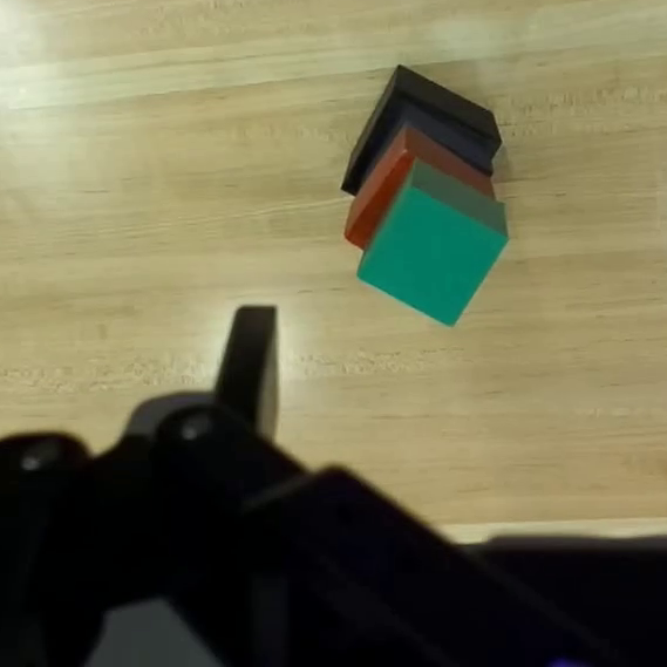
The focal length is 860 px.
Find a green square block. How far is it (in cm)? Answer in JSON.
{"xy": [442, 235], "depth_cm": 37.5}
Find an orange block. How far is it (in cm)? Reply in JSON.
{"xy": [410, 147], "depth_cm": 39.6}
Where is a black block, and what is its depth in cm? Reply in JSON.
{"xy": [453, 120], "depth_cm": 46.5}
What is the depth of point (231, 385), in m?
0.13
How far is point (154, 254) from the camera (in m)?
0.58
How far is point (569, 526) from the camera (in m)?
0.63
